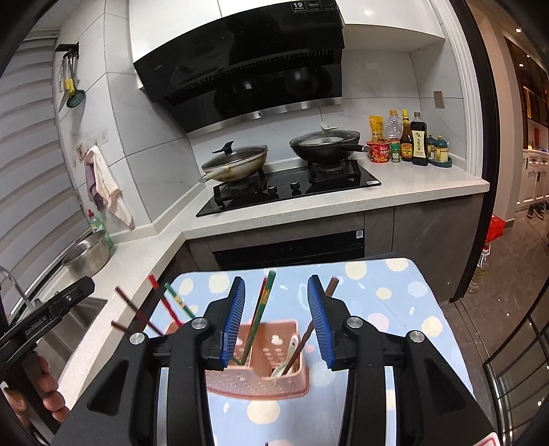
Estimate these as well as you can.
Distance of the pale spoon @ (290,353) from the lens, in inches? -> 10.2 in
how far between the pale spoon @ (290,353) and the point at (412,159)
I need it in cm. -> 109.3 cm
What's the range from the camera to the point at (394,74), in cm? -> 84.9 cm
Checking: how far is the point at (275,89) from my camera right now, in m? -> 0.889 m
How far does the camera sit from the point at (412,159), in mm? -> 903 mm
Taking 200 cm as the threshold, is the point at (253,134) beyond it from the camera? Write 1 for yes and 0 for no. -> 0
